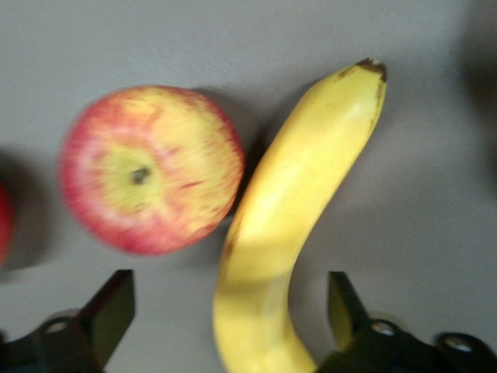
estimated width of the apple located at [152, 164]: 7.1 centimeters
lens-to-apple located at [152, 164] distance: 13.0 centimeters
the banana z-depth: 14.6 centimeters
